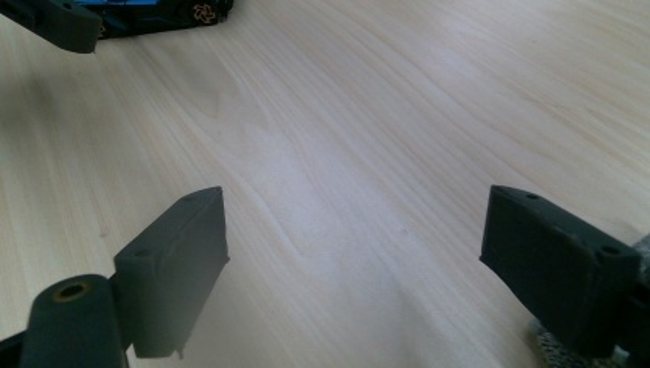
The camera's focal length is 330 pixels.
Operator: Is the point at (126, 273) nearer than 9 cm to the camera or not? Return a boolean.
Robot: true
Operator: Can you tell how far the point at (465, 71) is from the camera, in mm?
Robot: around 226 mm
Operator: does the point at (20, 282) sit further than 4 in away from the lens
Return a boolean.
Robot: true
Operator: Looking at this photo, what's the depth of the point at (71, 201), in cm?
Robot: around 19.5 cm
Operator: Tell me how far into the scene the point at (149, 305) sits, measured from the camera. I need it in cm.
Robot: around 6.2 cm
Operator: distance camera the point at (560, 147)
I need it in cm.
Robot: around 19.1 cm
